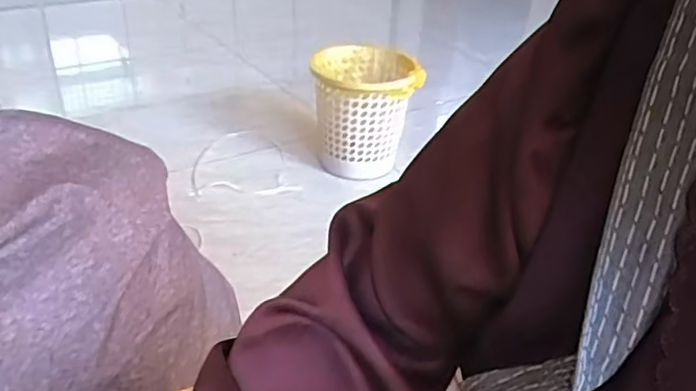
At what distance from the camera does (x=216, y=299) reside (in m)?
0.940

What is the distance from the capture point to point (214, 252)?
1427 millimetres

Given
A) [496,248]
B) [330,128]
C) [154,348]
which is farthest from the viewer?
[330,128]

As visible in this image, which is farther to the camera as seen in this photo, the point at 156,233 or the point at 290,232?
the point at 290,232

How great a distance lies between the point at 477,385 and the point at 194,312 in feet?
1.986

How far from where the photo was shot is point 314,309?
332 millimetres

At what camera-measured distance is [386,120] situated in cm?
167.6

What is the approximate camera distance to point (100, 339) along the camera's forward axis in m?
0.691

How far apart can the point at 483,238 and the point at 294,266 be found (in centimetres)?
104.8

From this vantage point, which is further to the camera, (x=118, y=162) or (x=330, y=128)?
(x=330, y=128)

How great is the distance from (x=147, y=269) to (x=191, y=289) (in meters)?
0.078

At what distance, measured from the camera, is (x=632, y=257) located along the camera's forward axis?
9.11 inches

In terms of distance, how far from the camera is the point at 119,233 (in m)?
0.743

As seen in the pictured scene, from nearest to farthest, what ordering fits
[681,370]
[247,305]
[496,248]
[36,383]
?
1. [681,370]
2. [496,248]
3. [36,383]
4. [247,305]

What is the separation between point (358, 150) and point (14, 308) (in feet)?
3.698

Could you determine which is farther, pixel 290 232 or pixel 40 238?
pixel 290 232

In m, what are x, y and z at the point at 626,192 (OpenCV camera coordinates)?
(0.100, -0.001, 0.228)

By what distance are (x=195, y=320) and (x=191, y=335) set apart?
2.4 centimetres

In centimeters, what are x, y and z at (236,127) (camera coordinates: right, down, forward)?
(-36.2, -22.2, 205.5)

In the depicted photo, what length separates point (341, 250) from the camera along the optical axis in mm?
353

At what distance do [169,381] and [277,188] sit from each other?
0.912 m

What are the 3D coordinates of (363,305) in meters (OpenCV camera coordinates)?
(0.008, 0.061, 0.348)

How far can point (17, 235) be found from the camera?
0.692 meters
